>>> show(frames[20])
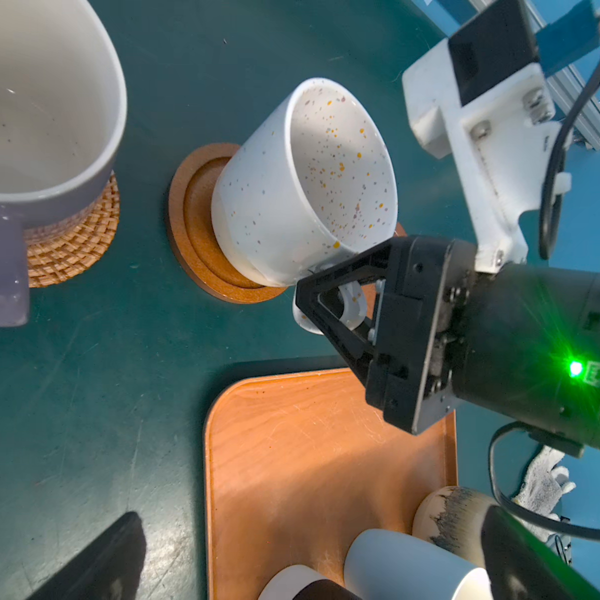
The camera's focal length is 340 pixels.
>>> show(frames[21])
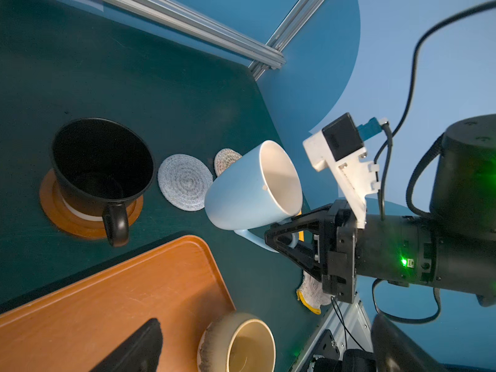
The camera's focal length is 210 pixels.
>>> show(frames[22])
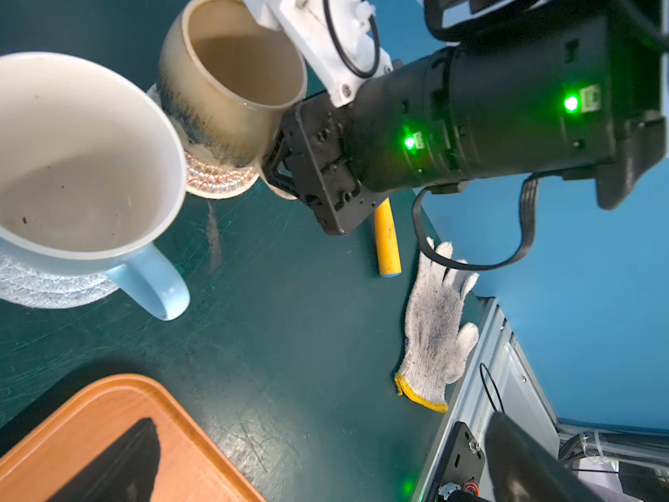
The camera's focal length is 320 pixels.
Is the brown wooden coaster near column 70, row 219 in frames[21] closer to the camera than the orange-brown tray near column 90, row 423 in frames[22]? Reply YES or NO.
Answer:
NO
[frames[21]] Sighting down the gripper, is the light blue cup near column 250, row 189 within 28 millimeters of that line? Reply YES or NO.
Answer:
YES
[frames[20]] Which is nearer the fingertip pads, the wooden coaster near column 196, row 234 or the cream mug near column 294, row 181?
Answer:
The cream mug
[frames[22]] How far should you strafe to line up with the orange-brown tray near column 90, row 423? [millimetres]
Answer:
139 millimeters to the left
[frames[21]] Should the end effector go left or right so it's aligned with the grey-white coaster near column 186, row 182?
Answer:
Left
